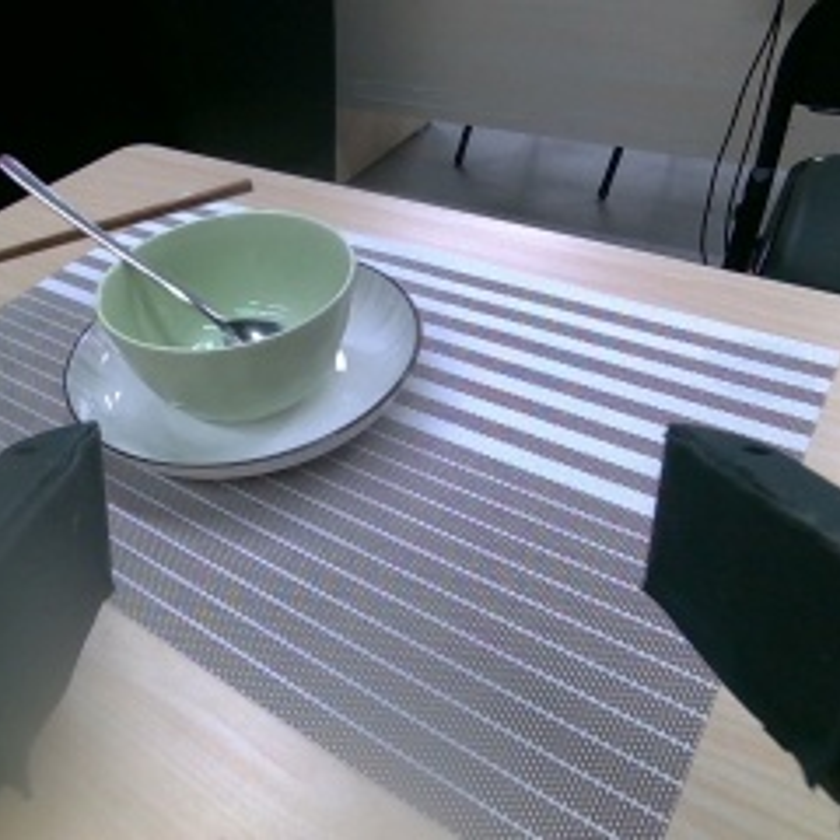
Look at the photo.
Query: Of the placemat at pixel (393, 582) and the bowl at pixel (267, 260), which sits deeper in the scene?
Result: bowl
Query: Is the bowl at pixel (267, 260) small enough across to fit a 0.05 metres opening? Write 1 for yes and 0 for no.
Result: 0
